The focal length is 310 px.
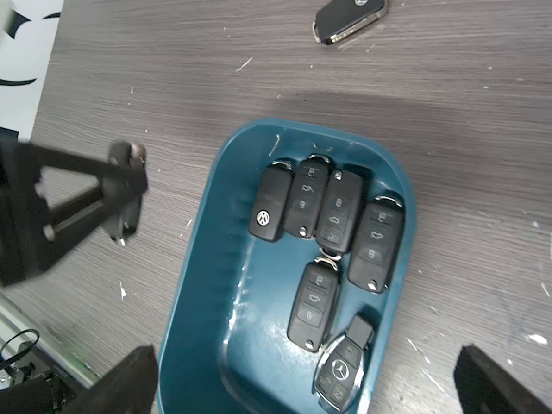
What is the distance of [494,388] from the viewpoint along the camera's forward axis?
7.3 cm

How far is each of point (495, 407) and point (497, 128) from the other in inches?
7.80

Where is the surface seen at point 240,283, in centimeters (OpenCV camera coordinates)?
(-3.1, 6.6, 30.8)

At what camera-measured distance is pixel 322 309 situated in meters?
0.25

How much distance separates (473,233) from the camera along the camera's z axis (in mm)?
212

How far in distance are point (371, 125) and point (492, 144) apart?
9.5 cm

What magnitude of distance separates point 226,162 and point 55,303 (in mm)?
406

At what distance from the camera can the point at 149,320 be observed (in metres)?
0.40

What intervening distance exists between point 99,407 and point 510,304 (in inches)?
9.14

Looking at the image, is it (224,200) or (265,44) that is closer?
(224,200)

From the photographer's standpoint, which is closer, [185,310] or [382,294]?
[382,294]

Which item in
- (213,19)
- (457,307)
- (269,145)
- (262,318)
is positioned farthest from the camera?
(213,19)

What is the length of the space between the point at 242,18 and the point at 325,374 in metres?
0.35

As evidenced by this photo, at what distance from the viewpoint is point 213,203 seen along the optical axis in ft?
0.87

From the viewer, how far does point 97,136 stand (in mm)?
495

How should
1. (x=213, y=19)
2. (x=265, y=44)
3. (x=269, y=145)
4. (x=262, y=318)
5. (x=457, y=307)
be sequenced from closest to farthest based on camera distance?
(x=457, y=307) < (x=269, y=145) < (x=262, y=318) < (x=265, y=44) < (x=213, y=19)

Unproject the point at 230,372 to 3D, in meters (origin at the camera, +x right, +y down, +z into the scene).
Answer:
(-0.040, 0.143, 0.311)

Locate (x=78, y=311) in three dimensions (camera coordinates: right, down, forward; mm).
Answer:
(-264, 131, 476)

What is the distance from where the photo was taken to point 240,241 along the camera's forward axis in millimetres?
299

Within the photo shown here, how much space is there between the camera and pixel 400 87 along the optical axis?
0.25 meters

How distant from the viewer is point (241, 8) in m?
0.35

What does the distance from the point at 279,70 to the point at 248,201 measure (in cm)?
13.3

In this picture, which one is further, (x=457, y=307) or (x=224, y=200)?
(x=224, y=200)
